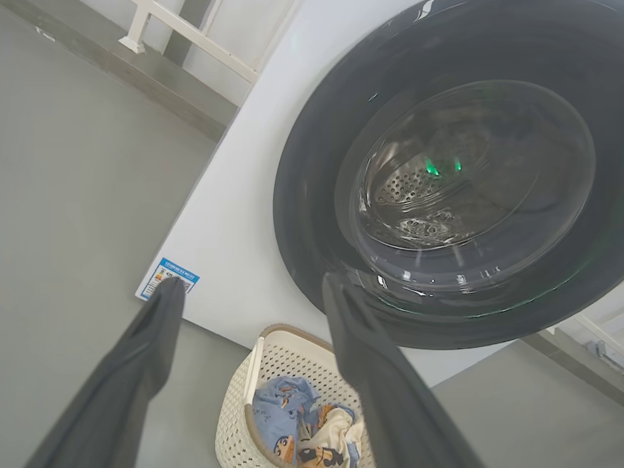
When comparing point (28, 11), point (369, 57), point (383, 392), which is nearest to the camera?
point (383, 392)

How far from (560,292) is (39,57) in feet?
4.120

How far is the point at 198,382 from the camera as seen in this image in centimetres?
55.6

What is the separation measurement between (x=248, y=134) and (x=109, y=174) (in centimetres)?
48.7

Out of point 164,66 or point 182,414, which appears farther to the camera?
point 164,66

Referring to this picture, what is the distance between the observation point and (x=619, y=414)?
1.797 meters

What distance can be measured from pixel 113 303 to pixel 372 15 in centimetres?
54.4

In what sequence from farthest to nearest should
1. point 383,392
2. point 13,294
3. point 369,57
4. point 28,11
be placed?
point 28,11 → point 13,294 → point 369,57 → point 383,392

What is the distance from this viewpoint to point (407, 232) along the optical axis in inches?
21.67

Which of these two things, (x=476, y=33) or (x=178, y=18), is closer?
(x=476, y=33)

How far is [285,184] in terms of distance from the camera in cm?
41.2

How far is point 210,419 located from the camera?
1.743 feet

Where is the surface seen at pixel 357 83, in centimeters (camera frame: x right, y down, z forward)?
(4.7, -15.3, 36.1)

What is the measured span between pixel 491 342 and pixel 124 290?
0.591 m

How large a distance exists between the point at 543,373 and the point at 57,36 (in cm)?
215.1

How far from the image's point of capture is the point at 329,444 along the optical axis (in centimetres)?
55.2

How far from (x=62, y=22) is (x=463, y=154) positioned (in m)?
1.154

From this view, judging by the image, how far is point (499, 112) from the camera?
1.420 feet

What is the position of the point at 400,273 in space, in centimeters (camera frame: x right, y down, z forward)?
(13.2, 6.0, 55.8)

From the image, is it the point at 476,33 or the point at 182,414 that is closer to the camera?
the point at 476,33

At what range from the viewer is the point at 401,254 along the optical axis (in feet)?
1.846

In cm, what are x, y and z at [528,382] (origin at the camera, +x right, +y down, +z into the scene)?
(78.7, 54.6, 139.5)

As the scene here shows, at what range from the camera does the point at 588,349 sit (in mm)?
1839
